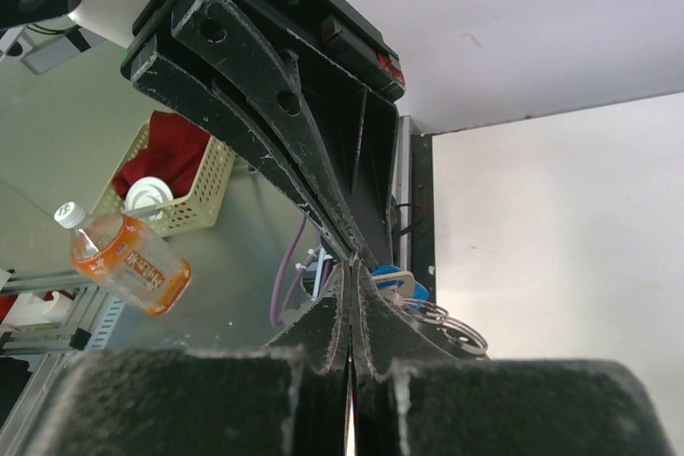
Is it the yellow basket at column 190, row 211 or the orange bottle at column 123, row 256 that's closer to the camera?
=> the orange bottle
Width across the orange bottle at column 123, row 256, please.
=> about 9.7 cm
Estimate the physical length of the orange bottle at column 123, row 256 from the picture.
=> about 19.6 cm
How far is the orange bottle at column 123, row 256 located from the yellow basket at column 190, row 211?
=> about 15.8 cm
